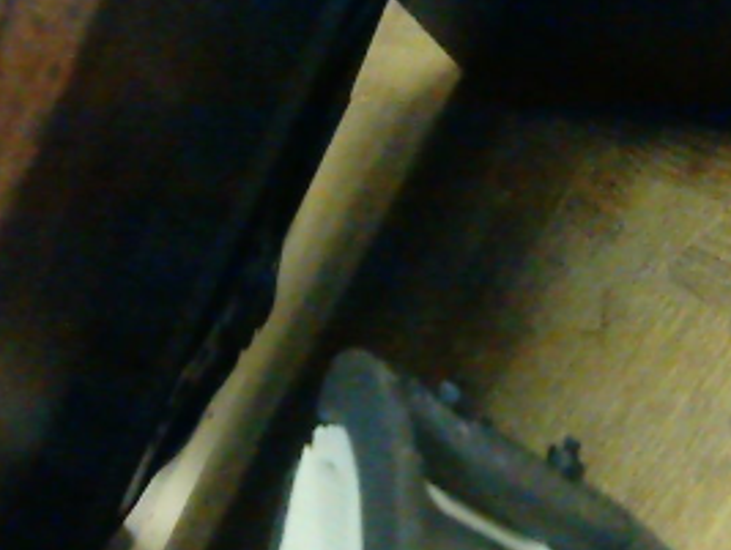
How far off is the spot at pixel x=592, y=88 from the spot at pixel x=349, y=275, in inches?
Roughly 5.4 in

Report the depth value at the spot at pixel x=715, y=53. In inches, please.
Roughly 6.5 in

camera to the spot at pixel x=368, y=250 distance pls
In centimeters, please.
Roughly 33.1 cm

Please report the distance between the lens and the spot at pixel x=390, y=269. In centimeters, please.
Roughly 30.4 cm

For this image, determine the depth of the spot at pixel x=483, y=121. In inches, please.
Roughly 11.6 in

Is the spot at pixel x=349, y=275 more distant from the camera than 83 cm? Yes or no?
No

